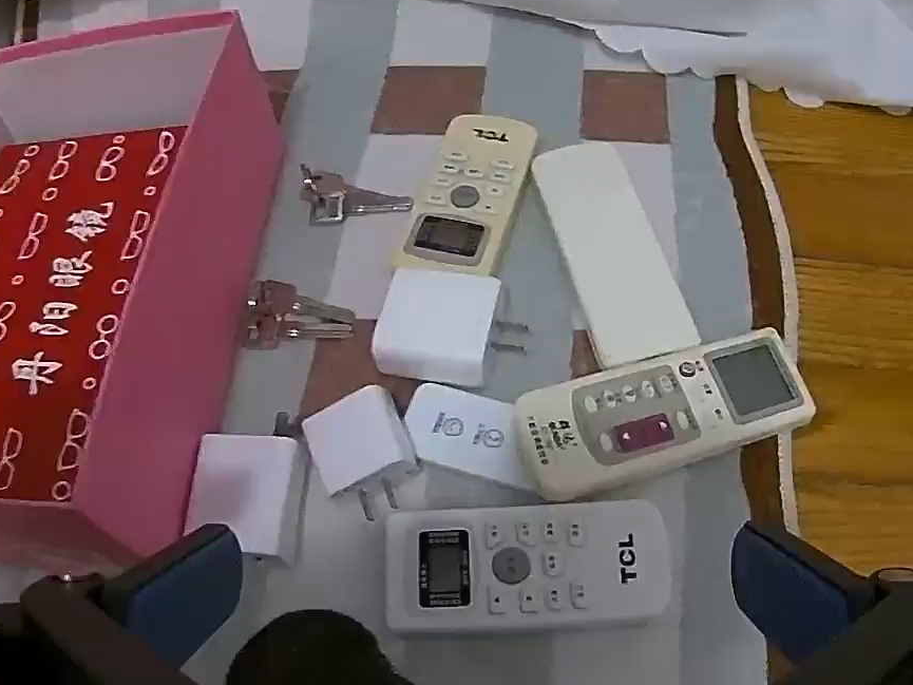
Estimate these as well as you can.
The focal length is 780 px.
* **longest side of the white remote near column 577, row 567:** 4.8 in
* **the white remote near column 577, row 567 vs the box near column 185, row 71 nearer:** the white remote
